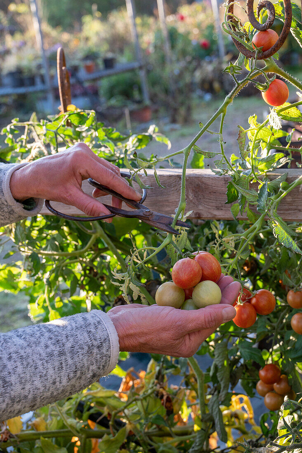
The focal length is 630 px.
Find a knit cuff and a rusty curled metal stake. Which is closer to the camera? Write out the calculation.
Knit cuff: pixel (112, 338), depth ~ 89.0 cm
Rusty curled metal stake: pixel (63, 80), depth ~ 124.9 cm
Depths: 89.0 < 124.9
Closer to the camera: knit cuff
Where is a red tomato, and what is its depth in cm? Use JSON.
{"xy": [186, 273], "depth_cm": 83.2}
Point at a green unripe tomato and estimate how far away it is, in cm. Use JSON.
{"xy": [170, 295], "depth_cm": 87.7}
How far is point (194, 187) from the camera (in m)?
1.02
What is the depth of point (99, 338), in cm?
88.9
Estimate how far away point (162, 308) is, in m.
0.87
